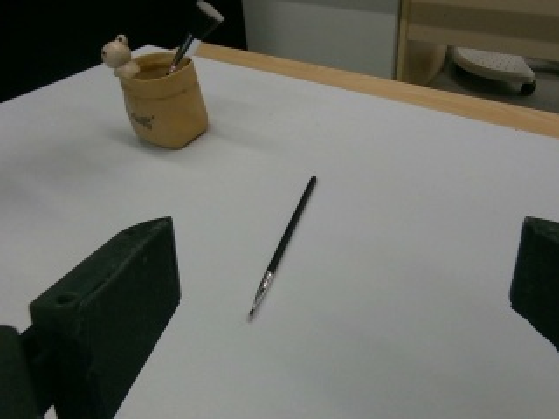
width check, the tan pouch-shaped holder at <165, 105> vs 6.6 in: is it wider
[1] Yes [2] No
2
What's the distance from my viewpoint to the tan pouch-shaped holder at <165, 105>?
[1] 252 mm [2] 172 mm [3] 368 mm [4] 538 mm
3
